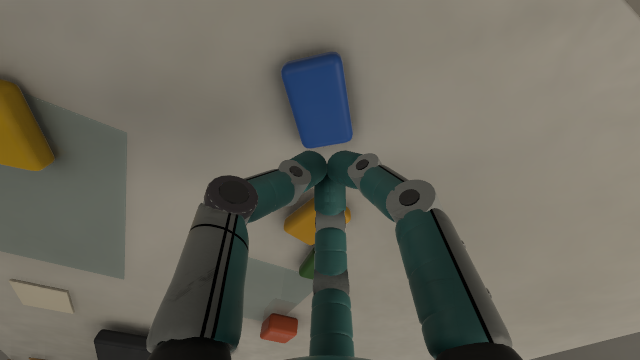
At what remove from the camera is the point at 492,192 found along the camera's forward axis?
0.22m

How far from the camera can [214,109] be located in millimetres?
176

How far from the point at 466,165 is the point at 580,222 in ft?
0.51

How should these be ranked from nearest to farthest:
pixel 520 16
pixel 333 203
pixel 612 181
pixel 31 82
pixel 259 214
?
pixel 259 214
pixel 333 203
pixel 520 16
pixel 31 82
pixel 612 181

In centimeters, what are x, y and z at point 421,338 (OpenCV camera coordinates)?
(19.2, 30.0, 46.3)

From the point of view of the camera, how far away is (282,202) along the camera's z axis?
8.7cm

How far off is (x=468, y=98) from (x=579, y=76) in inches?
2.59

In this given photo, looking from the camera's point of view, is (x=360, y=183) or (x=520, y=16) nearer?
(x=360, y=183)

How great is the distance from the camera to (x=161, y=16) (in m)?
0.14

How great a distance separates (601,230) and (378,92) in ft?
0.94

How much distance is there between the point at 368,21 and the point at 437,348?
0.504 feet

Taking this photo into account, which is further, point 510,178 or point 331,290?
point 510,178

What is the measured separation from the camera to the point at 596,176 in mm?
207

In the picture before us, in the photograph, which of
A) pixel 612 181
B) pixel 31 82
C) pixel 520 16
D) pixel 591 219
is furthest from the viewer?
pixel 591 219

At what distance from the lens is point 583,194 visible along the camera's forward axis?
0.722 ft

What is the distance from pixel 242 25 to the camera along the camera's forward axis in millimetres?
142

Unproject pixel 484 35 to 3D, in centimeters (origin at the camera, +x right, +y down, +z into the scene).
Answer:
(9.6, -8.4, 14.3)

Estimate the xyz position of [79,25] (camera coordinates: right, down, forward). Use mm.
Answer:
(-141, -91, 144)

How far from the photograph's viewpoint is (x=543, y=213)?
0.24 metres

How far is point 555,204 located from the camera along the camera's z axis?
0.751ft

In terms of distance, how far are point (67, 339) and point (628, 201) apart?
92.2 centimetres

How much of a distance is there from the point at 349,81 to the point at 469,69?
0.07 metres
